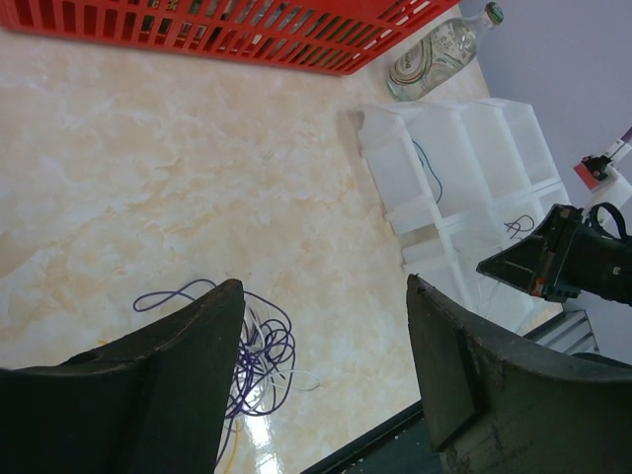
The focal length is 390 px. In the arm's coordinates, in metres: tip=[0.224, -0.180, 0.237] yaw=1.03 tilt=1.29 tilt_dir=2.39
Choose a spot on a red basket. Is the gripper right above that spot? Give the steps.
Red basket: pixel (332, 37)
Going straight down, the gripper lands at: (175, 336)
Error right in the picture ≈ 0.103 m
Error up in the picture ≈ 0.315 m
Picture right, in the arm's axes = (cos(yaw), sin(yaw)) = (cos(1.03), sin(1.03)) = (0.515, 0.857)
Picture up, in the arm's axes = (-sin(yaw), cos(yaw)) = (-0.857, 0.515)
Move = error right · picture right + error up · picture up = 0.103 · (0.515, 0.857) + 0.315 · (-0.857, 0.515) = (-0.217, 0.250) m
New position = tip + move = (0.224, -0.180) + (-0.217, 0.250) = (0.007, 0.070) m
Length of the move = √((-0.217)² + 0.250²) = 0.331 m
Lined up (within 0.02 m)? 0.331 ≥ 0.02, so no
